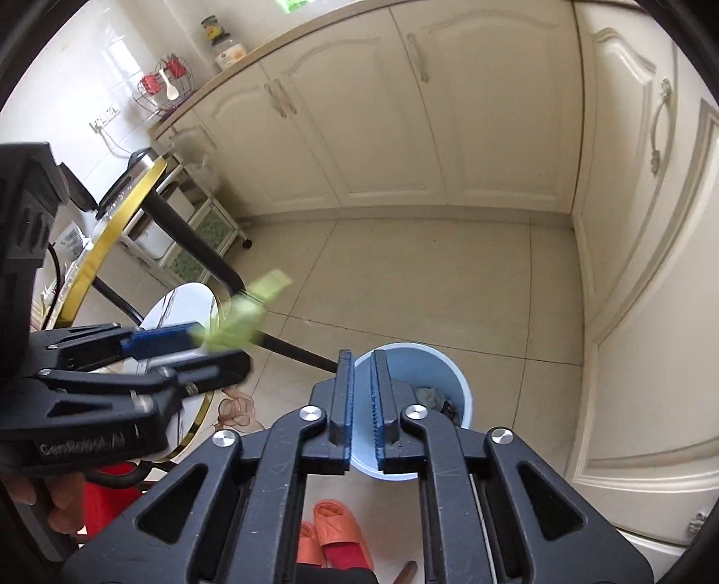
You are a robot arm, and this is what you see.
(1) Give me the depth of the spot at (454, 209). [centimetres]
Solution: 90.2 cm from the camera.
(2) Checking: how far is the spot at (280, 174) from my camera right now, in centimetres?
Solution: Somewhere near 101.5 cm.
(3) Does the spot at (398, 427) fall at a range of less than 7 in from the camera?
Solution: Yes.
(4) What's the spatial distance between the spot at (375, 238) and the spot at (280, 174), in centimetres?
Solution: It comes to 46.2 cm.
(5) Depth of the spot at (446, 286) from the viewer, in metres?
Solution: The camera is 0.827 m from the spot at (446, 286).
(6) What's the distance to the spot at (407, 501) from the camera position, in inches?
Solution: About 20.9 in from the camera.
